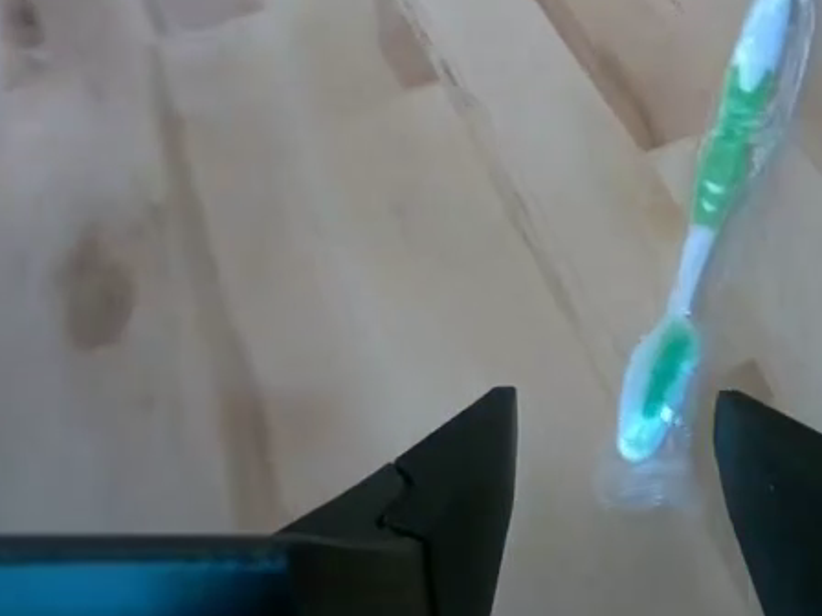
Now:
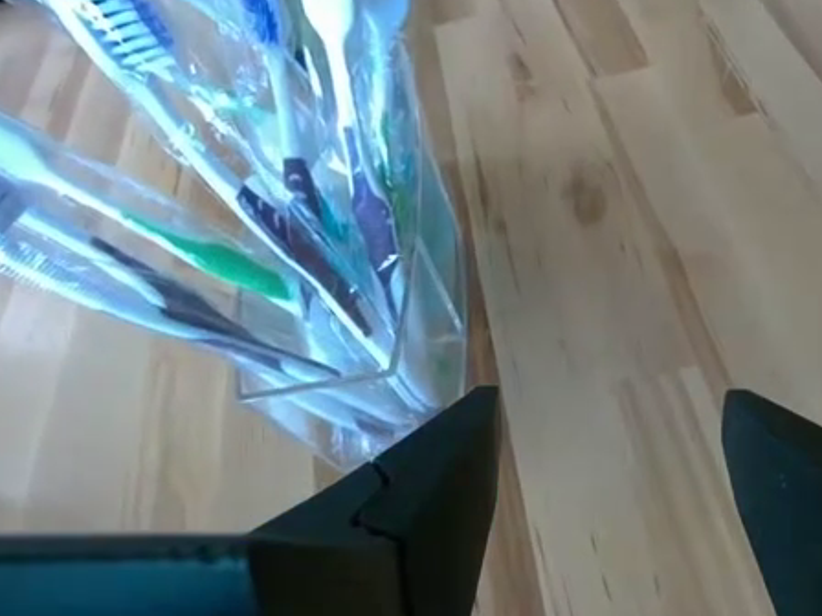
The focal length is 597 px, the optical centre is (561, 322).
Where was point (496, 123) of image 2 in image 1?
out of view
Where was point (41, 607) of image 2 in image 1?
on the gripper
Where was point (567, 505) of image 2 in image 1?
out of view
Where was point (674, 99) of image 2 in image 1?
[298, 70]
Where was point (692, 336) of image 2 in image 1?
hidden
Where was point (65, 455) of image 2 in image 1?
out of view
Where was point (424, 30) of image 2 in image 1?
out of view
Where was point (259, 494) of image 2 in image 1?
out of view
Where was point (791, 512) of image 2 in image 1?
on the gripper
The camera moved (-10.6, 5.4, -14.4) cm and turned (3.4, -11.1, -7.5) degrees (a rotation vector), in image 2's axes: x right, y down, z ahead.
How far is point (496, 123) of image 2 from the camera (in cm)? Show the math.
Same point in image 1: out of view, so can't triangulate
Estimated depth ≈ 36.7 cm
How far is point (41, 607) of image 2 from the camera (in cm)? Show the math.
Same point in image 1: it moves with the camera, so can't triangulate
Estimated depth ≈ 3.6 cm
